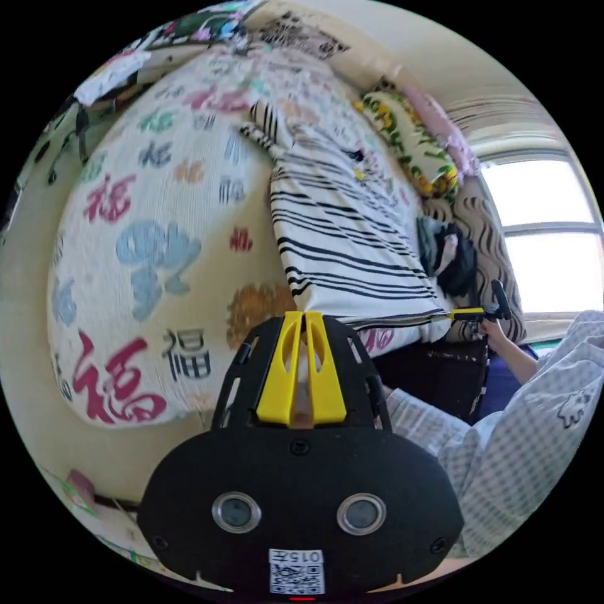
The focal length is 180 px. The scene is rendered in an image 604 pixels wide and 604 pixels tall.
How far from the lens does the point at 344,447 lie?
0.04 m

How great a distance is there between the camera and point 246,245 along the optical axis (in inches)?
10.92

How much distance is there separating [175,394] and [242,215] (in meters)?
0.32

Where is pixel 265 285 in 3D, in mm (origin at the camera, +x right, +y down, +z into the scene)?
(-68, -39, 296)

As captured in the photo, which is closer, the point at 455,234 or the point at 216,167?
the point at 216,167

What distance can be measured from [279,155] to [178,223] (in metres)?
0.24

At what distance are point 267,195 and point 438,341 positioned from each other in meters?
1.03

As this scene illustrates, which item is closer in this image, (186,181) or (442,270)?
(186,181)

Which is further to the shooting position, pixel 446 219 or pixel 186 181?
pixel 446 219

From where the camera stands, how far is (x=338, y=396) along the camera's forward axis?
67mm

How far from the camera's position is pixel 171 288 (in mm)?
212

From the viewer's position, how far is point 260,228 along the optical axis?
0.959 ft

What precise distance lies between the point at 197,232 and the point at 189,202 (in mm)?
58

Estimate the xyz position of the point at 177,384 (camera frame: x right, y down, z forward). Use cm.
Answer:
(-19.4, 11.5, 21.0)

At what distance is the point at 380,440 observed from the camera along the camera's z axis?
4.6 cm

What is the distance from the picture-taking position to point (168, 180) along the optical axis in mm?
195

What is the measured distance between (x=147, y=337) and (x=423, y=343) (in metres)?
1.04

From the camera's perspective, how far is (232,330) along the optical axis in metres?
0.26

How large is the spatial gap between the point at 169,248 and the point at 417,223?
3.308 ft

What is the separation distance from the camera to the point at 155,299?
19.8 centimetres

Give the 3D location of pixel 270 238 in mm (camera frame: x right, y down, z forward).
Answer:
(-62, -126, 303)
